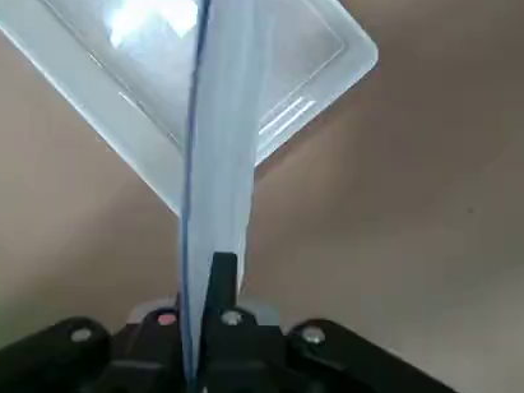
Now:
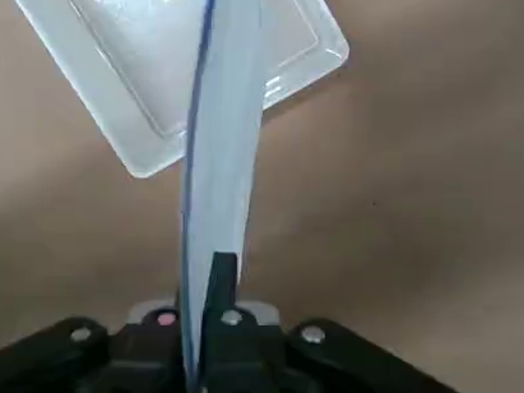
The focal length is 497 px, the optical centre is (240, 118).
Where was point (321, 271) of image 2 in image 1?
[391, 280]
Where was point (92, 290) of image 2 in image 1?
hidden
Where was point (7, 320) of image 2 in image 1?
hidden
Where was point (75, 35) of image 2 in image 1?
[100, 86]
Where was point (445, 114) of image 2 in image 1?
[492, 95]
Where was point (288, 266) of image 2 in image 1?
[356, 280]
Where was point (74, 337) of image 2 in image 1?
on the gripper
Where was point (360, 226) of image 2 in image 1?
[423, 227]
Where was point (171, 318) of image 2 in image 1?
on the gripper
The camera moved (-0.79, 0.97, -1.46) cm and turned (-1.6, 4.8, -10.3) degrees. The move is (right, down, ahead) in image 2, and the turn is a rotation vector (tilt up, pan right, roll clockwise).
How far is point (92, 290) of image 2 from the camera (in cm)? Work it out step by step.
Match in image 1: hidden, so can't triangulate
Depth by eye ~ 63.2 cm
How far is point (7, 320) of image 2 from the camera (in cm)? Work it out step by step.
Match in image 1: hidden, so can't triangulate
Depth by eye ~ 64.9 cm
